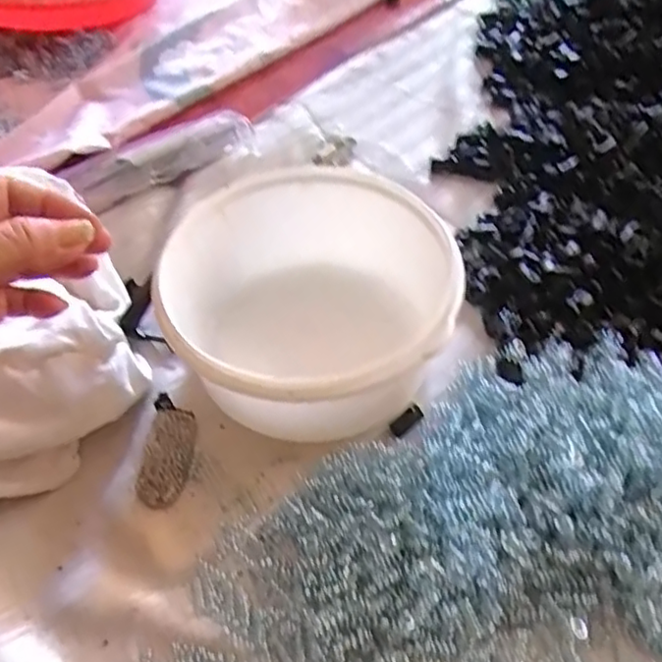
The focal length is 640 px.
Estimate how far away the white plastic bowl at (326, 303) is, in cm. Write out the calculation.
Edges: (151, 292), (464, 292)
Actual size ≈ 17.6 cm
Size in pixels = 464 - 151 = 313 px
Distance from the camera = focal length * actual size / size in pixels = 640 * 17.6 / 313 = 36.0 cm
